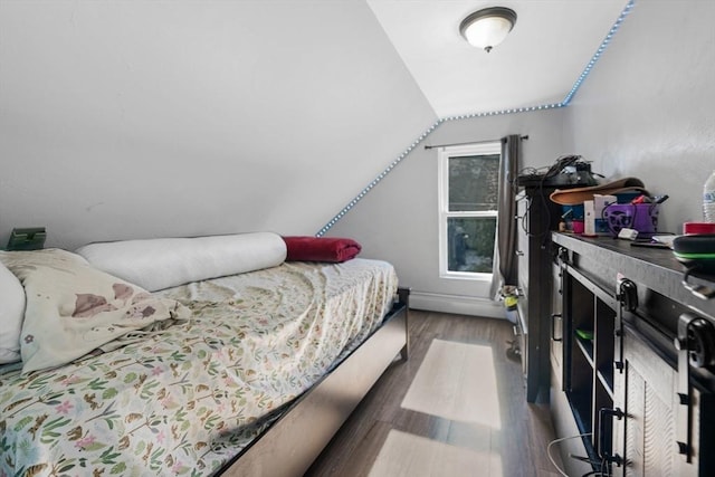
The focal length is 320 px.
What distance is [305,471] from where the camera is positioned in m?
1.33

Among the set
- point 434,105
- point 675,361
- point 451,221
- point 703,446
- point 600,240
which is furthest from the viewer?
point 451,221

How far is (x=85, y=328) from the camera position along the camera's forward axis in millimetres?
893

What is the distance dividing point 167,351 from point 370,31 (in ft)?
5.56

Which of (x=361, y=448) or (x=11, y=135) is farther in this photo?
(x=361, y=448)

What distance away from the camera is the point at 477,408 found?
186cm

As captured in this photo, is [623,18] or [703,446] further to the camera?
[623,18]

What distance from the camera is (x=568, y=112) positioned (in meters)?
2.75

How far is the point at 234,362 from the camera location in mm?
1016

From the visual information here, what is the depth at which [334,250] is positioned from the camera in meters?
2.39

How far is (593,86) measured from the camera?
6.76ft

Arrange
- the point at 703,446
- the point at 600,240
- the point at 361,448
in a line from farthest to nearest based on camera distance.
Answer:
the point at 361,448
the point at 600,240
the point at 703,446

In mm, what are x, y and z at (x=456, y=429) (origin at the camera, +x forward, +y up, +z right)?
(1679, -1008, 522)

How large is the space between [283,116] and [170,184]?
2.39 feet

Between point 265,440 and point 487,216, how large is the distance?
3.06m

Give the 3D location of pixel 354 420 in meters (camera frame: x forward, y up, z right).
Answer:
(1.77, -1.01, -0.02)

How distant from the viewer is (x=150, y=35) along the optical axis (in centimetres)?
111

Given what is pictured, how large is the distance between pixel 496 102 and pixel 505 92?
0.24 m

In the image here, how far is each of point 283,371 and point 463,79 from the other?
90.7 inches

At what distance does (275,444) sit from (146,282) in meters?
1.04

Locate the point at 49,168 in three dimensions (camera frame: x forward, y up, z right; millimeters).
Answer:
(1271, 281, -1229)

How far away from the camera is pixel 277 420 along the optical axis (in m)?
1.10
